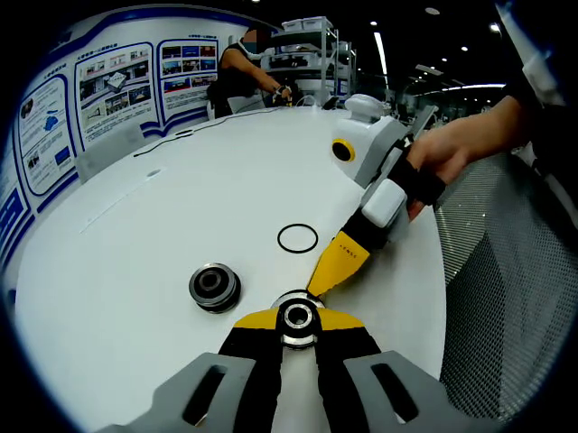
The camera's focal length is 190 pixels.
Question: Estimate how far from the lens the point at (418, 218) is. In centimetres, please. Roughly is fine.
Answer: The point at (418, 218) sits about 23 centimetres away.

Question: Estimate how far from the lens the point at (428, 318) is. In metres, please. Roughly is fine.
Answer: The point at (428, 318) sits about 0.12 metres away.

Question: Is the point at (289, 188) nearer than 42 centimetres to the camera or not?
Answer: Yep

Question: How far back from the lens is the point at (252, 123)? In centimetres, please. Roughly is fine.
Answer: 80 centimetres.

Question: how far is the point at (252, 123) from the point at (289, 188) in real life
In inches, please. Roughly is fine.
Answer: I get 27 inches.

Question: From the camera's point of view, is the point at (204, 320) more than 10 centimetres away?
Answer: Yep

